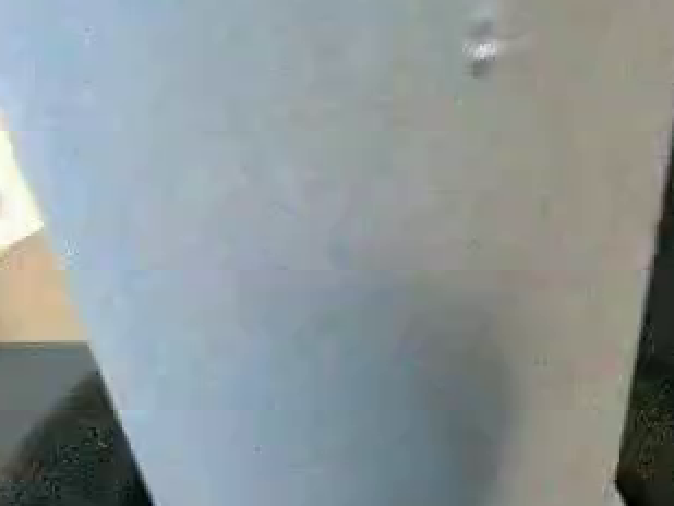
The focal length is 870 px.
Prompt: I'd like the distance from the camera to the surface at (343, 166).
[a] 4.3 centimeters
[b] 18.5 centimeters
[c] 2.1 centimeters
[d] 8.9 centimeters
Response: a

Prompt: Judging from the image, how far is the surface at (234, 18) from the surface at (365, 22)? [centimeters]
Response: 0.6 centimeters.

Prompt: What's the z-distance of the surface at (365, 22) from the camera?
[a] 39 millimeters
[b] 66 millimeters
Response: a

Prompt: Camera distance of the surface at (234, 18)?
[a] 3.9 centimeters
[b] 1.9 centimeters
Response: a

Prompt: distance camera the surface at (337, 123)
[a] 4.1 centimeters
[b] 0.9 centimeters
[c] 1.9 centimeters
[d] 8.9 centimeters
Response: a

